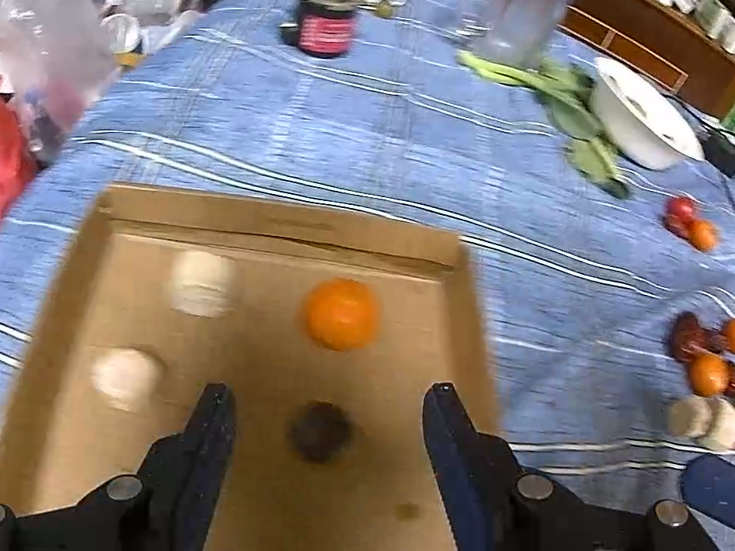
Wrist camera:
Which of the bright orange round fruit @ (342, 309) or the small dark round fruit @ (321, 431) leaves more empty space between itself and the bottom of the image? the bright orange round fruit
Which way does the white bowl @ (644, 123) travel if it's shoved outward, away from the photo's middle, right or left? right
